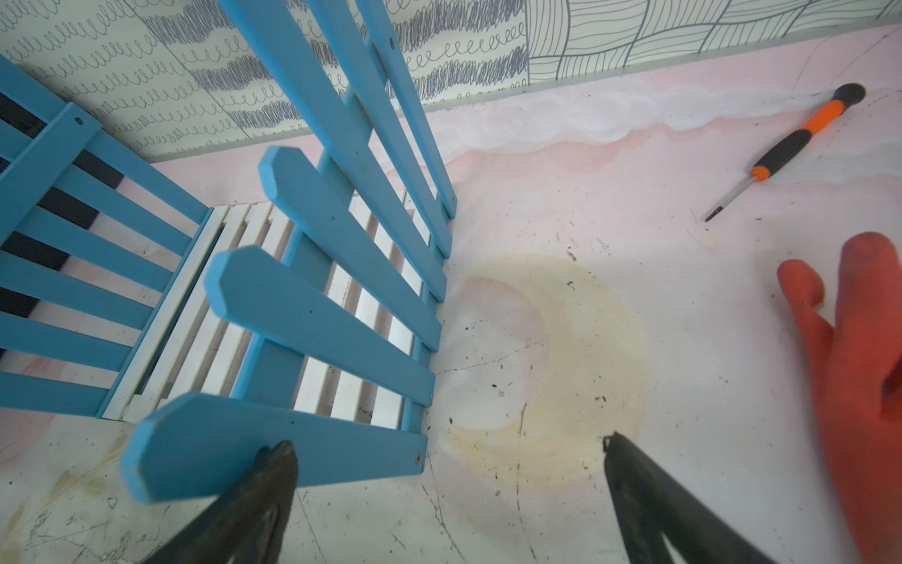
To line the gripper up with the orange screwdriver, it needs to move 0.230 metres right.
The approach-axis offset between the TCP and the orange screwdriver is 0.172 metres.
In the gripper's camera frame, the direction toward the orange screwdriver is up.
